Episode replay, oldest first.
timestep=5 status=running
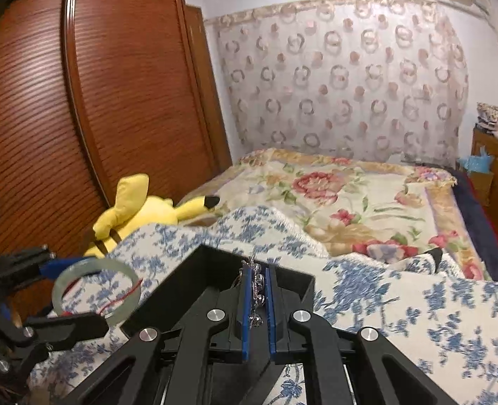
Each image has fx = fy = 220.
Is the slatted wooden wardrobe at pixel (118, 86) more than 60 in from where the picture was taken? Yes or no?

No

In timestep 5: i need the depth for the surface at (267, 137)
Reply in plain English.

The estimated depth of the surface at (267, 137) from the camera is 84.6 in.

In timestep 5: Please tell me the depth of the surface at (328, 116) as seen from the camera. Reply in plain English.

From the lens, the surface at (328, 116) is about 69.3 in away.

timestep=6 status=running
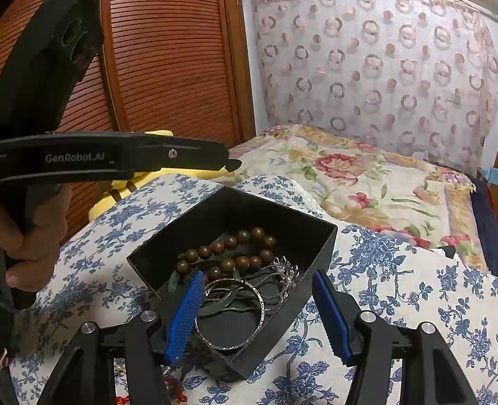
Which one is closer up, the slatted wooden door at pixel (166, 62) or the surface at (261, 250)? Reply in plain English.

Comparing how far the slatted wooden door at pixel (166, 62) and the surface at (261, 250) are from the camera, the nearer is the surface at (261, 250).

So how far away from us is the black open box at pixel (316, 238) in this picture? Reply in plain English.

By my estimate, the black open box at pixel (316, 238) is 6.9 in from the camera.

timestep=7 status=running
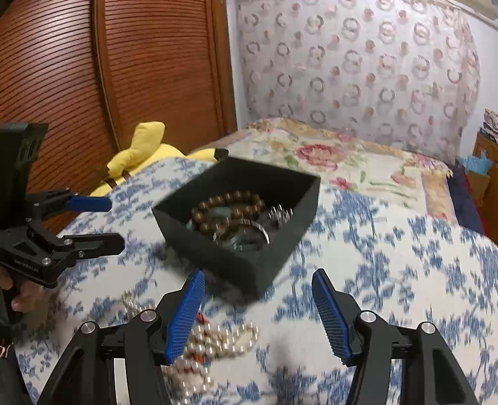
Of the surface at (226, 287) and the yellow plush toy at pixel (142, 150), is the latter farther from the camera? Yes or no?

Yes

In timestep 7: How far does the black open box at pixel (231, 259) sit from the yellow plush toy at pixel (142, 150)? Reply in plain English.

A straight line from the yellow plush toy at pixel (142, 150) to the black open box at pixel (231, 259) would be 24.4 in long.

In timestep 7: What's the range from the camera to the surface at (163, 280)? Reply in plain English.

The surface at (163, 280) appears at a camera distance of 8.0 in.

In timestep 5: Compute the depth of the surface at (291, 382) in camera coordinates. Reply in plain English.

The z-distance from the camera to the surface at (291, 382) is 5.2 in.

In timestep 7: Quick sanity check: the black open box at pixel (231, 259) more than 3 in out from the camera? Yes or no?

Yes

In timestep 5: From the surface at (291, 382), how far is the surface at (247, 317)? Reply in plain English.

Measured in 3D, the distance from the surface at (291, 382) to the surface at (247, 317) is 4.8 in.

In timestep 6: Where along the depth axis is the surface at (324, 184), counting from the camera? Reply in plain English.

The surface at (324, 184) appears at a camera distance of 33.0 in.

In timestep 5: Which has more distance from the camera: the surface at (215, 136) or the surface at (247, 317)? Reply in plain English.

Of the surface at (247, 317) and the surface at (215, 136), the one with the larger depth is the surface at (215, 136).

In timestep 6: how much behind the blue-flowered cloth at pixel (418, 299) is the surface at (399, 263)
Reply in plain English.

The extra depth of the surface at (399, 263) over the blue-flowered cloth at pixel (418, 299) is 1.5 in.

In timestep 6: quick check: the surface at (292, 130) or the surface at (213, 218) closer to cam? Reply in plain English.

When the surface at (292, 130) and the surface at (213, 218) are compared by distance to the camera, the closer is the surface at (213, 218).

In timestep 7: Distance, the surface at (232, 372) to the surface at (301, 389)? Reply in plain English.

The distance separating the surface at (232, 372) and the surface at (301, 389) is roughly 2.1 in.

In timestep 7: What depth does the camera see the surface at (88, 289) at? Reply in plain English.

The distance between the lens and the surface at (88, 289) is 7.6 in.

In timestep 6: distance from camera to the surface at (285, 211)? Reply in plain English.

The distance between the lens and the surface at (285, 211) is 7.5 in.

